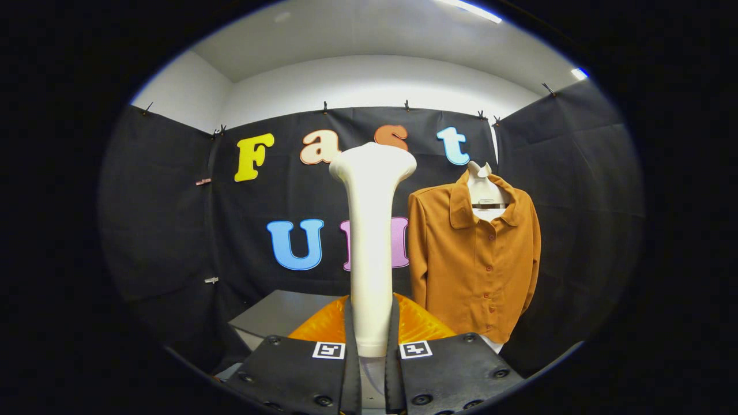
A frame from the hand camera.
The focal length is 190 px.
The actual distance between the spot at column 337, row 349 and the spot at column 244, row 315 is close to 61 cm.
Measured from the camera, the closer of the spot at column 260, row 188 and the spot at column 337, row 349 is the spot at column 337, row 349.
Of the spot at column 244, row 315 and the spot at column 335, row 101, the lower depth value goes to the spot at column 244, row 315.
